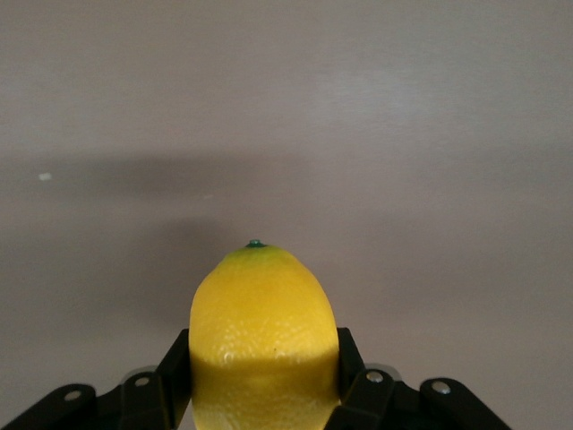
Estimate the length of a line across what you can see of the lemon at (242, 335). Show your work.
Actual span ≈ 5.9 cm
Endpoints: (189, 335), (337, 335)
Span in the image = 337 - 189 = 148 px
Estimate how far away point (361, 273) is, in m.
0.28
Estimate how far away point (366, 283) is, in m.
0.28
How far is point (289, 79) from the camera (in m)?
0.25
